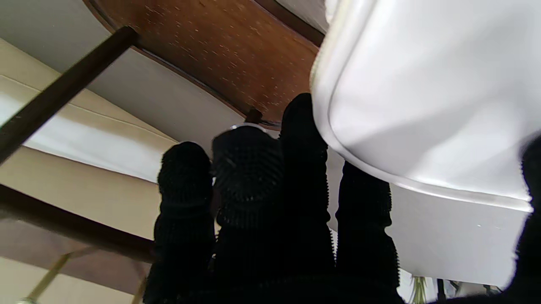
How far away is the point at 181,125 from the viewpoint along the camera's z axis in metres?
0.328

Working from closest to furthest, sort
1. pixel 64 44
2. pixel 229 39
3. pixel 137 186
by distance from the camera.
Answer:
pixel 229 39 < pixel 64 44 < pixel 137 186

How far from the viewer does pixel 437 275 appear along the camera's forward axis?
60.6cm

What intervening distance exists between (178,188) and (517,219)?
400 millimetres

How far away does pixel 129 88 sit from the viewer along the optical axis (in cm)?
29.1

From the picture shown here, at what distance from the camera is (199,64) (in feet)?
0.688

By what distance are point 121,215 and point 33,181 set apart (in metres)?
0.103

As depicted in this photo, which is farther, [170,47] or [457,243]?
[457,243]

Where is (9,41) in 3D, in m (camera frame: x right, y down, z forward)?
(-0.331, -0.134, 0.278)

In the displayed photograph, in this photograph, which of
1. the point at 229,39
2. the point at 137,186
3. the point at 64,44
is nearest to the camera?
the point at 229,39

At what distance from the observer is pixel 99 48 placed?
0.182m

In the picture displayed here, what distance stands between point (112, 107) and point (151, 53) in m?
0.178

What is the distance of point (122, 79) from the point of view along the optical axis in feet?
0.916

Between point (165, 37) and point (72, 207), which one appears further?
point (72, 207)

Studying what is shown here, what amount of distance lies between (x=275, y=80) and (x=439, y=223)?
33.8 centimetres

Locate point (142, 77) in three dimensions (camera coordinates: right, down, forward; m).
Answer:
(-0.154, -0.084, 0.264)

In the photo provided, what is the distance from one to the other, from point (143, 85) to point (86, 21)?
0.255 feet

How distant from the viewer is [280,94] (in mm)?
212

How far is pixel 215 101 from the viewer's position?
0.864 ft

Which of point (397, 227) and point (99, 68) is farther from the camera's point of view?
point (397, 227)

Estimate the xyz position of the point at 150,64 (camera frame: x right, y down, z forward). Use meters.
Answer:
(-0.133, -0.090, 0.243)

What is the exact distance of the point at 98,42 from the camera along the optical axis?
0.239m

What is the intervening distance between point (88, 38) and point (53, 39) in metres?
0.056
